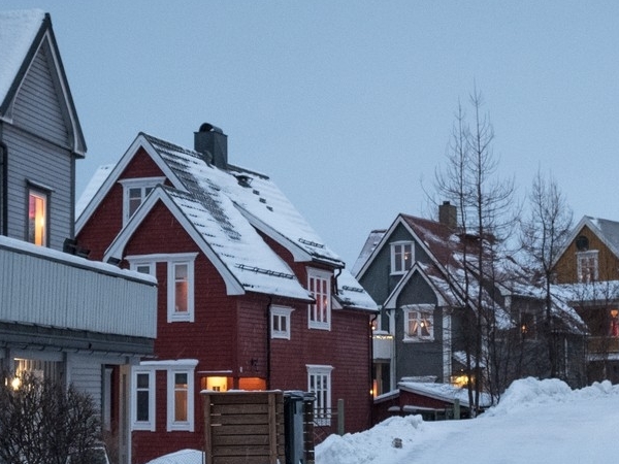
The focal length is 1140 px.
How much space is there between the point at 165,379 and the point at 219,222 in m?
5.73

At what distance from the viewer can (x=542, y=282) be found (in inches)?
2131

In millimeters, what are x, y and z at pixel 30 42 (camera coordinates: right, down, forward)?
(-5302, -3594, 21903)

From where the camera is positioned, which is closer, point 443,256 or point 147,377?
point 147,377

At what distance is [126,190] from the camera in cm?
3923

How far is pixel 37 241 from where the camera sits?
23.2m

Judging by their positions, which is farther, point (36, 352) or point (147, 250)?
point (147, 250)

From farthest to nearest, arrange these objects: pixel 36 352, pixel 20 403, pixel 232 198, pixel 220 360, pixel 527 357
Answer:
pixel 527 357 → pixel 232 198 → pixel 220 360 → pixel 36 352 → pixel 20 403

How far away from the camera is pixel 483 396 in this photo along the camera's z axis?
49.3 metres

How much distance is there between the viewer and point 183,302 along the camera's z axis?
35.9m

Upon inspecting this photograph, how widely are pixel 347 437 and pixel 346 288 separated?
21.9m

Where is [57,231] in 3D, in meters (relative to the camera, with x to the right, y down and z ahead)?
(-5.25, -0.01, 23.86)

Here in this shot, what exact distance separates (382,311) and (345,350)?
539 inches

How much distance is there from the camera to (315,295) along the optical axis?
40828 millimetres

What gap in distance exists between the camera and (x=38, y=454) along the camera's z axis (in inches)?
448

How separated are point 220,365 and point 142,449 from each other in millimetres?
3484

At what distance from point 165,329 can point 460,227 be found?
14.3 metres

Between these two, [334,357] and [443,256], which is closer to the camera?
[334,357]

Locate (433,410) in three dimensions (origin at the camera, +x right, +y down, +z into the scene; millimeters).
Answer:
(5562, 8008, 50676)

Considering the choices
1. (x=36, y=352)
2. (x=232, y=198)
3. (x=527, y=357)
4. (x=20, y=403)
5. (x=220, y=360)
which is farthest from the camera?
(x=527, y=357)

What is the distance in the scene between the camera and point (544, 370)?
55.7 metres

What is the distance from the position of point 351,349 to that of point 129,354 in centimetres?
2504

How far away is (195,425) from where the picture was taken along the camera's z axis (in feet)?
113
